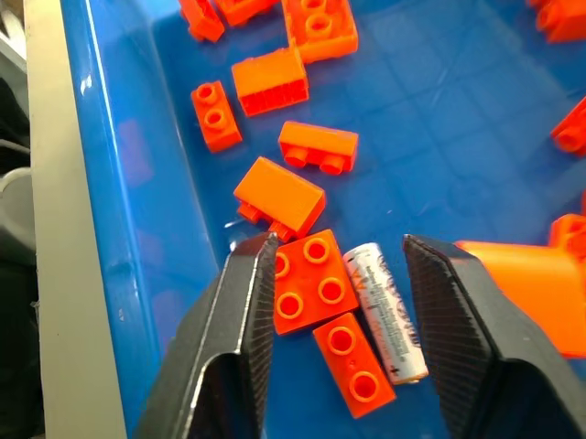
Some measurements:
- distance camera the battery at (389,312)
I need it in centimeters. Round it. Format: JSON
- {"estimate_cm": 11}
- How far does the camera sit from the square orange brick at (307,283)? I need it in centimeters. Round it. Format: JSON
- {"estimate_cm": 13}
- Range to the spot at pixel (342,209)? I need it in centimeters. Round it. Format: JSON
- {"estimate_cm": 15}
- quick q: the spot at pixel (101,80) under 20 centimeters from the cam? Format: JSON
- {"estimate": true}
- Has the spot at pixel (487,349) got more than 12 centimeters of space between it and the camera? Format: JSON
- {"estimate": false}
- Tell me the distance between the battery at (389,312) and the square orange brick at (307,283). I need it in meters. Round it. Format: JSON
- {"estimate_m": 0.03}
